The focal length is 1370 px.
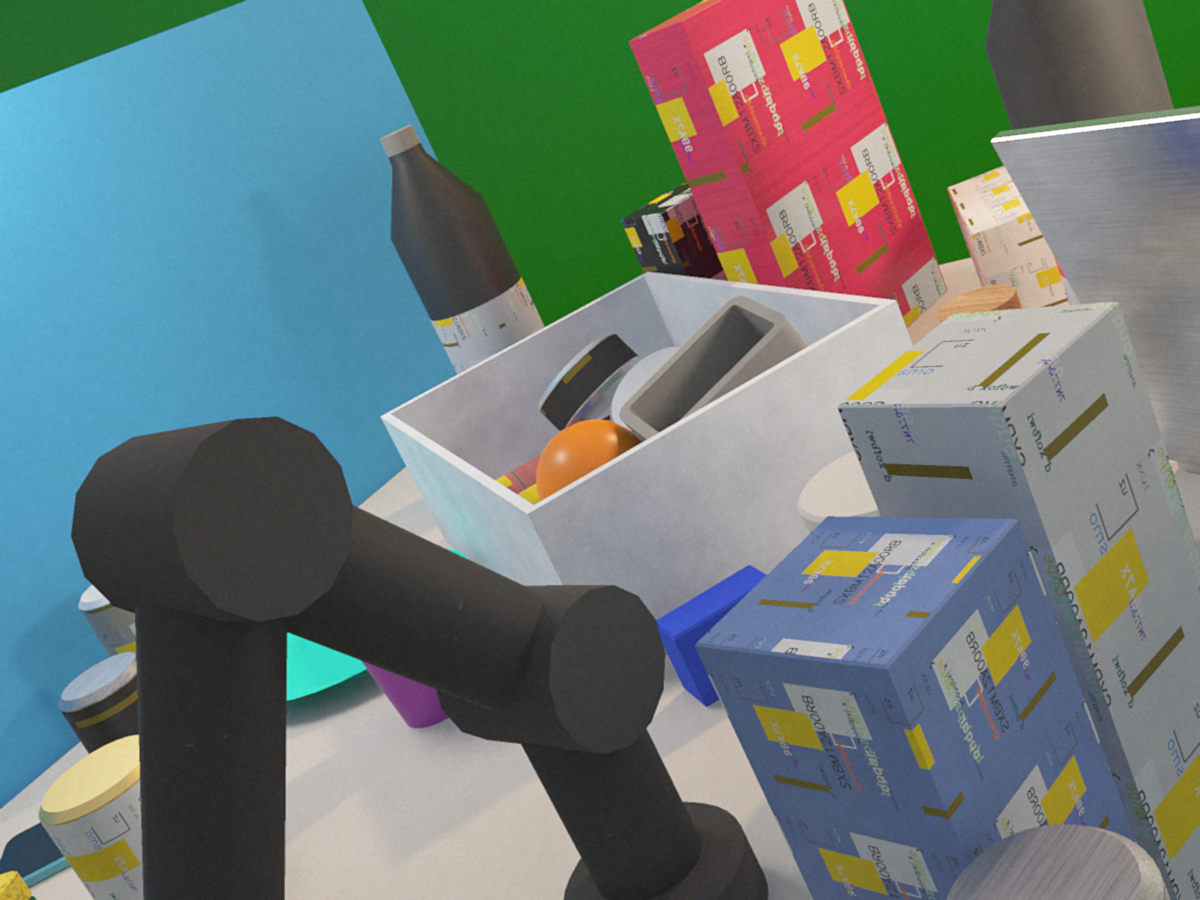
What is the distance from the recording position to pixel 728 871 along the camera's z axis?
1.811ft

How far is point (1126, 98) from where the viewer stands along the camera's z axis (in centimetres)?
76.7

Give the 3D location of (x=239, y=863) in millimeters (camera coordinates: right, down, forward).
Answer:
(-122, 140, 463)

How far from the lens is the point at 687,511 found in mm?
797

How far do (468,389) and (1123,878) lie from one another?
0.848 m

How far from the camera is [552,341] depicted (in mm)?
1146

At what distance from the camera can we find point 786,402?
809mm

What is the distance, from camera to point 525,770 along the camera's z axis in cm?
75.7

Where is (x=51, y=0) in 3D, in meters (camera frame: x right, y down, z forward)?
(-1.383, -1.134, 3.455)

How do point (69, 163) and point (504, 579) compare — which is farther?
point (69, 163)

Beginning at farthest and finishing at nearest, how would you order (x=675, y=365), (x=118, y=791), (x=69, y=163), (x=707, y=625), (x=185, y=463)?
(x=69, y=163), (x=675, y=365), (x=707, y=625), (x=118, y=791), (x=185, y=463)

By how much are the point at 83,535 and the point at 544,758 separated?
0.196 meters

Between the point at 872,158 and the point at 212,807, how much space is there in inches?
32.75

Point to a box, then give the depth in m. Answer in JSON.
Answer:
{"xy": [789, 150], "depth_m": 1.047}

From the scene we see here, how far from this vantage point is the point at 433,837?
2.409 ft

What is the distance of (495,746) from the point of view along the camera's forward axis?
795mm

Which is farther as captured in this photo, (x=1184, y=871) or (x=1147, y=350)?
(x=1147, y=350)

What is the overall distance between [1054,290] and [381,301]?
70.4 cm
